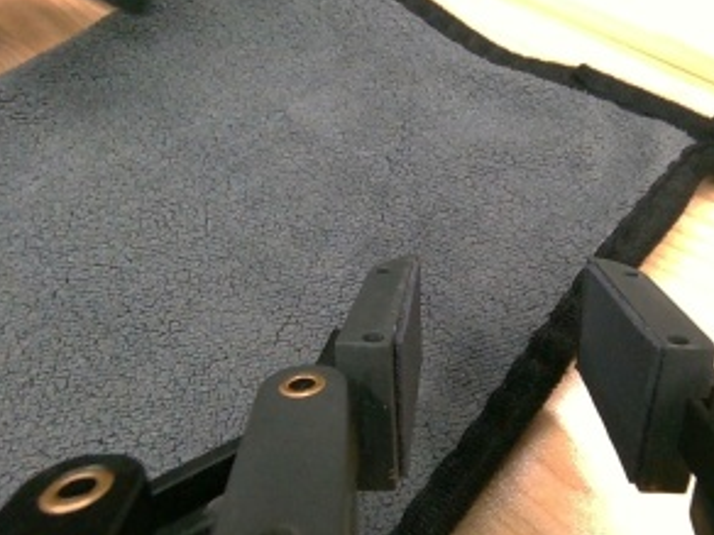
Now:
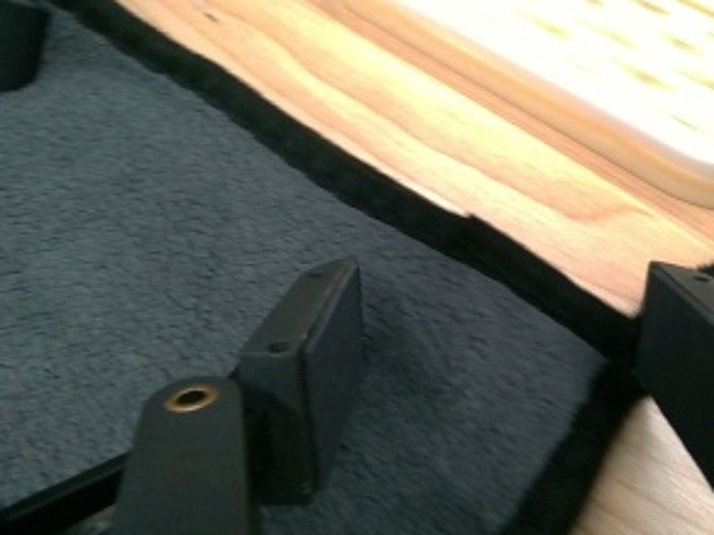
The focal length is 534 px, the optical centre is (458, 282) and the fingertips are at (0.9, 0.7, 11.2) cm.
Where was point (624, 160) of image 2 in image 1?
[684, 62]
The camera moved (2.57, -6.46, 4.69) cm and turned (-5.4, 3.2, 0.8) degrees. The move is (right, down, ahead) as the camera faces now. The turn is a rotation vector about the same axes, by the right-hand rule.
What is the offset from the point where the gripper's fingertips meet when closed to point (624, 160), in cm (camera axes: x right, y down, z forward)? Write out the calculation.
Match in image 1: (684, 62)
Lens distortion: small
Without the rotation = (684, 62) rotated by (5.4, -3.2, -0.8) degrees = (655, 3)
Shift in y = 3 - 160 = -157 px
Pixels from centre = 3 - 282 = -279 px
Depth = (focal length * move down - pixels from centre * move ahead) / shift = (534 * (-6.46) - (-279) * 4.69) / (-157) = (-3449.64 - (-1308.51)) / (-157) = -2141.13 / (-157) = 13.6 cm
Right of the camera = (x - centre x) * depth / focal length = (624 - 458) * 13.6 / 534 = 4.2 cm
Down from the camera = (y - centre y) * depth / focal length = (160 - 282) * 13.6 / 534 = -3.1 cm
Offset = (right, down, depth) - fingertips = (4.2, -3.1, 13.6) - (0.9, 0.7, 11.2) = (3.3, -3.8, 2.4) cm
Is that point where the fingertips would close? no
